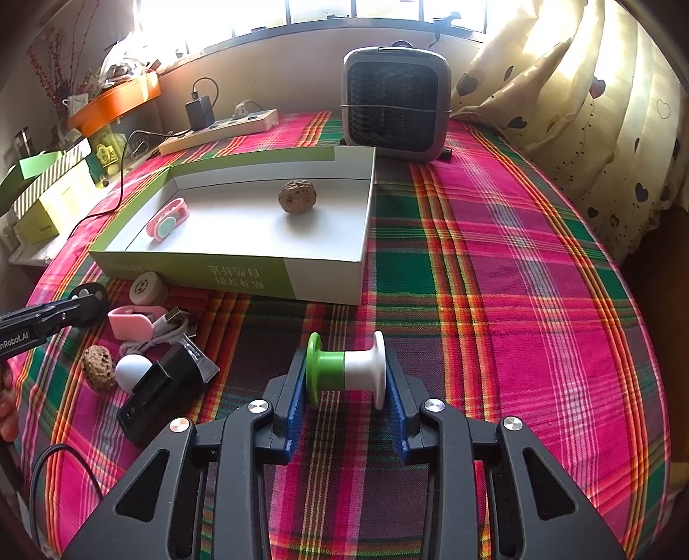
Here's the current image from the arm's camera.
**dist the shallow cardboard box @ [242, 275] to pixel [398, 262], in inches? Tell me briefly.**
The estimated distance from pixel [398, 262] to the shallow cardboard box @ [242, 275] is 3.9 inches.

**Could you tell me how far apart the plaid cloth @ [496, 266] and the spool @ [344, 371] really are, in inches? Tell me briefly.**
From the plaid cloth @ [496, 266] to the spool @ [344, 371] it is 5.2 inches.

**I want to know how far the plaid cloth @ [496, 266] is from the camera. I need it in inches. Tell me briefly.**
Along the camera's viewing axis, the plaid cloth @ [496, 266] is 6.5 inches out.

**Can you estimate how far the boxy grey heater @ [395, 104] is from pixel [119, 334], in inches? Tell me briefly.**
The vector from pixel [119, 334] to the boxy grey heater @ [395, 104] has a length of 12.1 inches.

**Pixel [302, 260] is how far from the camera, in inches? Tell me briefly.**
The depth of pixel [302, 260] is 5.0 inches.

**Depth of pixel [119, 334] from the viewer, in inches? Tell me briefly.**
Along the camera's viewing axis, pixel [119, 334] is 4.9 inches out.

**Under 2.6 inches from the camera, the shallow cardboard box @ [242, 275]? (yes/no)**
No

